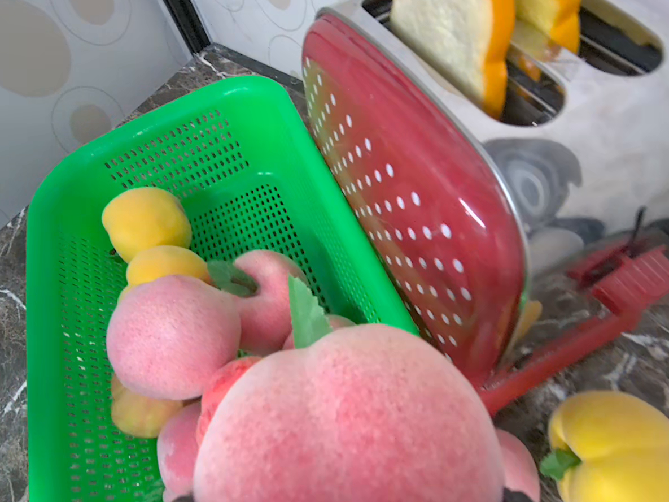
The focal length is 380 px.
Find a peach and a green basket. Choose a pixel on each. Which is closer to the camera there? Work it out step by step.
Peach: pixel (350, 465), depth ≈ 8.0 cm
Green basket: pixel (222, 147), depth ≈ 42.0 cm
Depths: 8.0 < 42.0
Closer: peach
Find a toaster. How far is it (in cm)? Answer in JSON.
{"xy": [527, 213], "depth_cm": 16.1}
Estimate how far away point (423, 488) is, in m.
0.079
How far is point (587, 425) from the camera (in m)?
0.237
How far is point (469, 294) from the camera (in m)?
0.187
